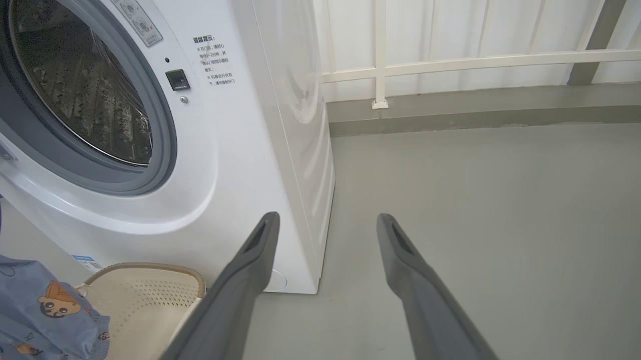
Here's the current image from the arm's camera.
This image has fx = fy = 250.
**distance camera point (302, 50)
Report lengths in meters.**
Looks like 0.414 meters.

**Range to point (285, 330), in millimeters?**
461 millimeters, roughly.

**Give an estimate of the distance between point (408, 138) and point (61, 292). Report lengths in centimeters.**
Approximately 98.1 centimeters.

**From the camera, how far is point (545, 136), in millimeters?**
815 millimeters from the camera.

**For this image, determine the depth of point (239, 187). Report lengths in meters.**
0.333 meters, roughly.

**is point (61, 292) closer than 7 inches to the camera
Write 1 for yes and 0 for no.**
0

